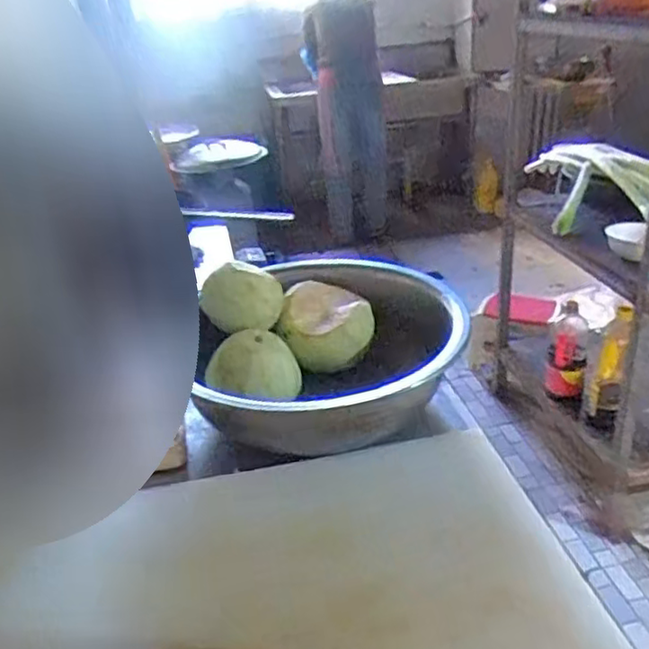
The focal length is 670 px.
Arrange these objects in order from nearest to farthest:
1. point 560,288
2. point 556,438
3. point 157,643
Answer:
point 157,643 → point 556,438 → point 560,288

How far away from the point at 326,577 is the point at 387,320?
15.77 inches

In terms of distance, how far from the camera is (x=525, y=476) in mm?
1810

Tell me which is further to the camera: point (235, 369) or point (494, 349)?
point (494, 349)

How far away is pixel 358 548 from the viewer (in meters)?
0.645

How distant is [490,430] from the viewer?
201.1 cm

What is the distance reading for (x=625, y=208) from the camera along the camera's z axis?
1.685 metres

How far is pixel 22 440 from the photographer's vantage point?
29.47 inches

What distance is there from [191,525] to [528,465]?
139.0cm

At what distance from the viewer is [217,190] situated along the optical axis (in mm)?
2790

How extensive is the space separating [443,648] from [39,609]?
33.8 cm

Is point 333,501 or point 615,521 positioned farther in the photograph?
point 615,521

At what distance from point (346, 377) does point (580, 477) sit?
1.144m

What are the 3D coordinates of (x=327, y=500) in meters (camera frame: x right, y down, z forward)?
(0.003, 0.184, 0.699)

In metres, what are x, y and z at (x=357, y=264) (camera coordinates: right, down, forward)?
(0.048, -0.087, 0.968)

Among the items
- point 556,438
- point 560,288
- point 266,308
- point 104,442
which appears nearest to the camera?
point 104,442

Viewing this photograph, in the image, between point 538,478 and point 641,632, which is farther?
point 538,478

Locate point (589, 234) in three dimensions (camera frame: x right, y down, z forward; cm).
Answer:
(67.1, -22.9, 168.7)

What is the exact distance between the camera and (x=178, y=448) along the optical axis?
2.580 feet

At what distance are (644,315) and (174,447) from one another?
103.9cm

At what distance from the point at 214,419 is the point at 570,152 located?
153.7 cm

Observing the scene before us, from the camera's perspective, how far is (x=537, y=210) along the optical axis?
1.736 metres

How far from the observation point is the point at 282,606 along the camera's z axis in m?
0.586
